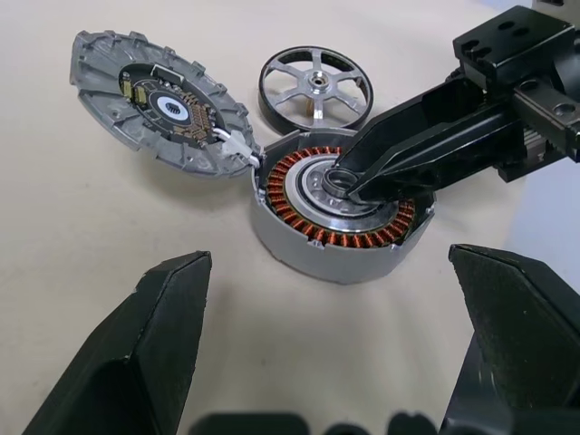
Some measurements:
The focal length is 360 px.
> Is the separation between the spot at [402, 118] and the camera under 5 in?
no
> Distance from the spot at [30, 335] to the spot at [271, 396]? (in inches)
3.3 in
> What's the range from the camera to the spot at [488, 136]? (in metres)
0.128 m
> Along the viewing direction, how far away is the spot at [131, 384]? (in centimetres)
6.1 cm
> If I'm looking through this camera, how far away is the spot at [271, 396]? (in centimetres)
12.2 cm
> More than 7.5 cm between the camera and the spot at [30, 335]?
yes
